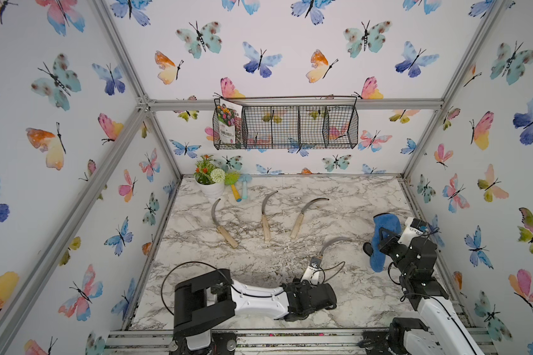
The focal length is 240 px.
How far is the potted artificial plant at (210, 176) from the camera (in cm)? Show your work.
True size ≈ 19.2 cm
Endpoints: (200, 157), (219, 195)
Size in the image = √((219 - 200)² + (195 - 157)²) = 42 px
Depth = focal length · true size / size in the image = 240 · 19.2 / 42 = 109.7 cm
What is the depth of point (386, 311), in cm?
82.1
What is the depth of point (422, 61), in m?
0.854
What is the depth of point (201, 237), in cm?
100.4
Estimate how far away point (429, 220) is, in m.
1.089
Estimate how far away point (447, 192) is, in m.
0.963
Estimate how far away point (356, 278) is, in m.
0.895
